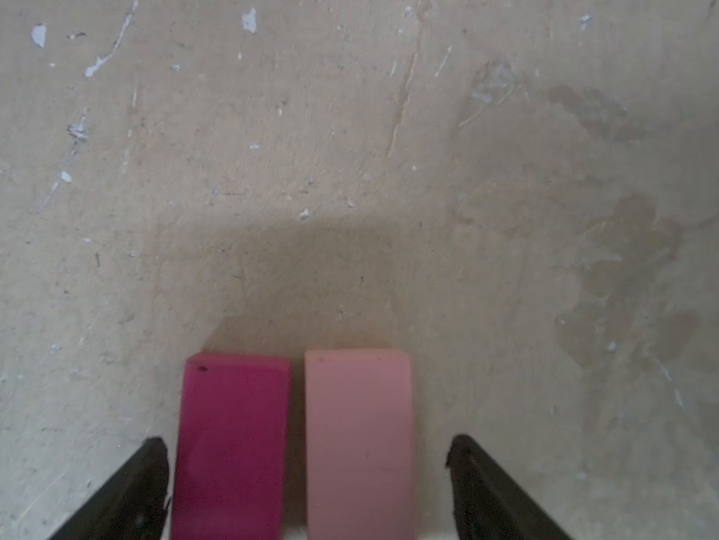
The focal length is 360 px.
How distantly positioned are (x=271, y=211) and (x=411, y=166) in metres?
0.049

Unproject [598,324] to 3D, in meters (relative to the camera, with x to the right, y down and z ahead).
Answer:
(0.076, 0.016, 0.130)

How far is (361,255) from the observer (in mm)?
117

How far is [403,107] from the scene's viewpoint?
0.405ft

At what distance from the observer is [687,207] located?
0.139m

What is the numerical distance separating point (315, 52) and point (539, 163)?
84 mm

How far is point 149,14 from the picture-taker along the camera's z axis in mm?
110

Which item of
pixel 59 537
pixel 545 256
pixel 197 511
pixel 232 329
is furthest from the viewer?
pixel 545 256

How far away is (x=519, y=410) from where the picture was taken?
0.403 feet

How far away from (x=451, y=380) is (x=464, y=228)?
0.150 ft

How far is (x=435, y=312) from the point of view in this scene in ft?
0.395

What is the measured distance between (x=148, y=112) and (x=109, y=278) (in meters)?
0.053

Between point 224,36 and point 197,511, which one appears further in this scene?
point 224,36

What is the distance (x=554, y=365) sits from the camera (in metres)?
0.126

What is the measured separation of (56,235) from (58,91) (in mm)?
46

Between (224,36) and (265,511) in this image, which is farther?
(224,36)

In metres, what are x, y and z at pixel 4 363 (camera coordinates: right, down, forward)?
(-0.108, 0.027, 0.095)

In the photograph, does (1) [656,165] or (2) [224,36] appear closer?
(2) [224,36]

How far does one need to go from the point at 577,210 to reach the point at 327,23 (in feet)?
0.341

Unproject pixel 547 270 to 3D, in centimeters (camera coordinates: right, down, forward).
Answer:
(6.0, 0.0, 12.8)

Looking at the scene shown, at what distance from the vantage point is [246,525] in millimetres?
89

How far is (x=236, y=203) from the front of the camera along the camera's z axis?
111 millimetres

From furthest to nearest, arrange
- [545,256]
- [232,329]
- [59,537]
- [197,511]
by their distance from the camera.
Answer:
1. [545,256]
2. [232,329]
3. [197,511]
4. [59,537]
